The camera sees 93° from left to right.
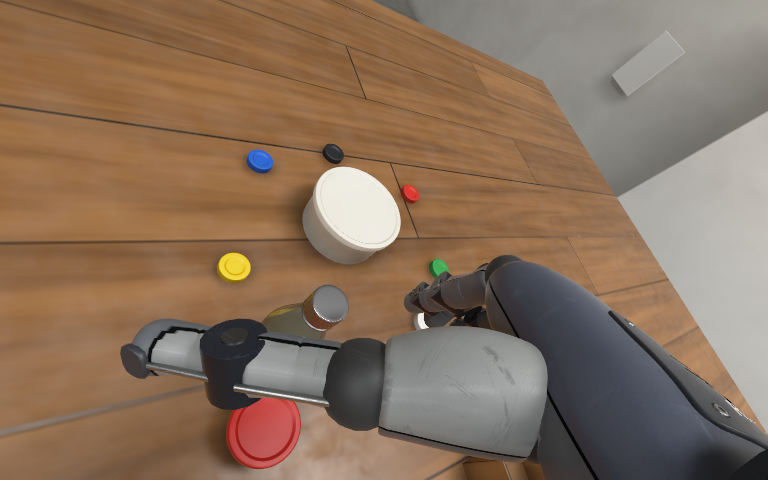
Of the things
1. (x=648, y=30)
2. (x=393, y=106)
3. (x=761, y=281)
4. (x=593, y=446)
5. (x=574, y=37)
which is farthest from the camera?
(x=574, y=37)

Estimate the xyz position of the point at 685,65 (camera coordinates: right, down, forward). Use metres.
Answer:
(1.474, -0.853, 1.801)

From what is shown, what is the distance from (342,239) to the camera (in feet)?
1.31

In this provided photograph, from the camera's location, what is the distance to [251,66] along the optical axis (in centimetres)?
53.3

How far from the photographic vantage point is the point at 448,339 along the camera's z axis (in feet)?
0.29

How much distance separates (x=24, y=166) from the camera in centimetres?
31.7

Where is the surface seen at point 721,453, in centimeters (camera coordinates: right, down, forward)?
(5.6, 3.5, 6.1)

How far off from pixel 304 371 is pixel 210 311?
28.9 centimetres

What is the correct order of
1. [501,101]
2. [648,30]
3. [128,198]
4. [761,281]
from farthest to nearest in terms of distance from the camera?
[648,30] → [761,281] → [501,101] → [128,198]

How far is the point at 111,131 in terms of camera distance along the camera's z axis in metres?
0.37

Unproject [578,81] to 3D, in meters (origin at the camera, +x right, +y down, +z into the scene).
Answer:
(1.164, -0.949, 2.205)

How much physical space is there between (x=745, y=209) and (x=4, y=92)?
176.1cm

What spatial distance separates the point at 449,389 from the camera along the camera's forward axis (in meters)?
0.08

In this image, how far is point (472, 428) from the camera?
0.08m

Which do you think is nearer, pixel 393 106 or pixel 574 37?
pixel 393 106

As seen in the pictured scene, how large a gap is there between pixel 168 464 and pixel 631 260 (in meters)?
1.06

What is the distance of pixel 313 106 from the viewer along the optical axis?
565mm

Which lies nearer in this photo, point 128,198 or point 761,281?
point 128,198

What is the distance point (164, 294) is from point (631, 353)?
0.35 metres

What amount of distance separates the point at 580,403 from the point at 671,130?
7.660 feet

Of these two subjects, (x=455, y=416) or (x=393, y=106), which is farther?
(x=393, y=106)

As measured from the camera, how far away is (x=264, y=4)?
2.053ft

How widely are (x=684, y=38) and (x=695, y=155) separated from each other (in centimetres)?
92.3
